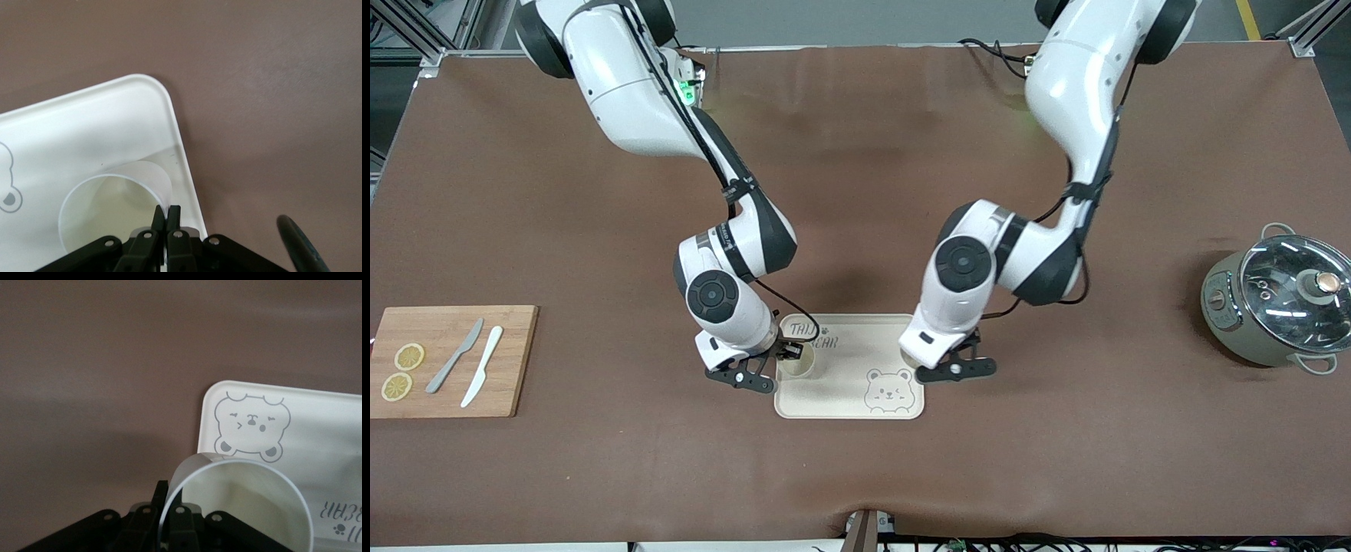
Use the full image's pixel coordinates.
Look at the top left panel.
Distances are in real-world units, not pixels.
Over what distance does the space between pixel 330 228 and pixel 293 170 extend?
0.234 ft

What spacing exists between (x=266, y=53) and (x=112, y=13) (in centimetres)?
15.5

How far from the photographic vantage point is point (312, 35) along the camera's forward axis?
201mm

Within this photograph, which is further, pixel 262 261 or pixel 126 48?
pixel 126 48

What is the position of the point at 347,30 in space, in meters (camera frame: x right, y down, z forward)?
(0.151, -0.097, 0.199)

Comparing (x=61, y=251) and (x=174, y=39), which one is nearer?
(x=174, y=39)

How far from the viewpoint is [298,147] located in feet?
0.699

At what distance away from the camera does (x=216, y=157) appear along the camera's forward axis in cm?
22.1

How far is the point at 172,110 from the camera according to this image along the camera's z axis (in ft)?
0.689

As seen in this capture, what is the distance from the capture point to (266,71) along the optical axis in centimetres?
20.8

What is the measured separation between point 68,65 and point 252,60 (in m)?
0.183

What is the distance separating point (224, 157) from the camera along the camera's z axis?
220 mm

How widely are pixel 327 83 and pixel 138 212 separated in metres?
0.219

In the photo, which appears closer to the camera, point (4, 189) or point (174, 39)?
point (174, 39)

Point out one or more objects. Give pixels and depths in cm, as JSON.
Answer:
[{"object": "tray", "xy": [84, 130], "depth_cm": 22.3}]

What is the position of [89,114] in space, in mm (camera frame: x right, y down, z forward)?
(-94, -22, 221)

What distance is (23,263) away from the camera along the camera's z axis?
246 mm

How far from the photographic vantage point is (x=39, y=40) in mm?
222
